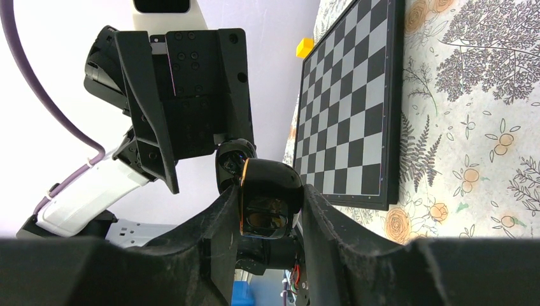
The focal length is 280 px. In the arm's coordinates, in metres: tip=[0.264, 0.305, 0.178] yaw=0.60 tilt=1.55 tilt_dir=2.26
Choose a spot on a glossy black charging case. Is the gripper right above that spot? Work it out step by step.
Glossy black charging case: pixel (270, 187)
Spot straight below the gripper: (513, 221)
Gap right in the image ≈ 0.017 m (as if seen from straight overhead; perspective puts the point's pixel left of the landing spot)
Gap up in the image ≈ -0.008 m (as if seen from straight overhead; perspective puts the point's pixel above the landing spot)
Image right, in the arm's axes = (cos(yaw), sin(yaw)) = (cos(0.60), sin(0.60)) = (0.825, 0.565)
Image up, in the arm's axes = (-sin(yaw), cos(yaw)) = (-0.565, 0.825)
Move = gap right · image right + gap up · image up = 0.017 · (0.825, 0.565) + (-0.008) · (-0.565, 0.825) = (0.019, 0.003) m
Goal = tip + move = (0.264, 0.305) + (0.019, 0.003) = (0.283, 0.308) m
Length of the move = √(0.019² + 0.003²) = 0.019 m
Lined up (within 0.02 m)? 0.019 < 0.02, so yes
